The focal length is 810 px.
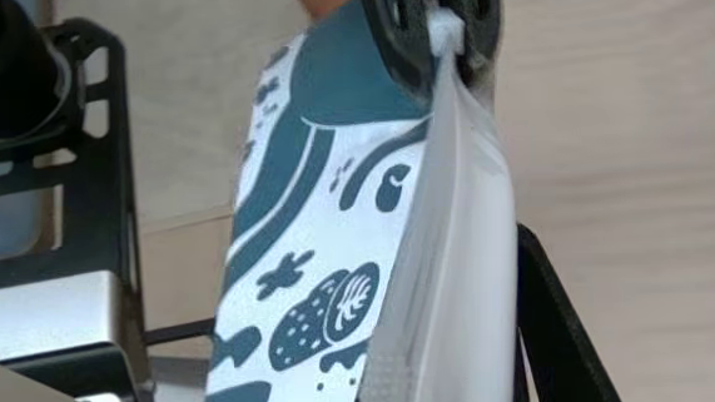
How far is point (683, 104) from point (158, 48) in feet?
4.198

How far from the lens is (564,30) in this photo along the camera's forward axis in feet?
1.259

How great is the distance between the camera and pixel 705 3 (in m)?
0.377

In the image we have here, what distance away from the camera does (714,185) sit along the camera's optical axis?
331 mm

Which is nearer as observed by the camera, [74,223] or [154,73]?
[74,223]

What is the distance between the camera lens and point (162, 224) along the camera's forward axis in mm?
1303

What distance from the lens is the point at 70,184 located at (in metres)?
0.591

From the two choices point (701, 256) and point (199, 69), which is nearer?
point (701, 256)

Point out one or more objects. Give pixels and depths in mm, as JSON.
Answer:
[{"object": "bag", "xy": [307, 282], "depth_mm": 149}]

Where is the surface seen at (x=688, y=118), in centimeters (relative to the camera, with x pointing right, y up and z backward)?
(14.5, 3.6, -35.0)

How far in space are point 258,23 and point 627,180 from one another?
1215 mm

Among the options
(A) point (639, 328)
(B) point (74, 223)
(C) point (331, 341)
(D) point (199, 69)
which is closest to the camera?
(C) point (331, 341)

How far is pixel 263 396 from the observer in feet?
0.444

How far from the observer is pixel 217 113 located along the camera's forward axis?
1398 millimetres

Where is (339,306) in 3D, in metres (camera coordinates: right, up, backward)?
(-0.003, -0.018, -0.138)

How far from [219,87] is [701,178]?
46.15 inches

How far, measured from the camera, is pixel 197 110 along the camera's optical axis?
4.628ft

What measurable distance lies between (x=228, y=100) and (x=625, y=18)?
108.9 cm
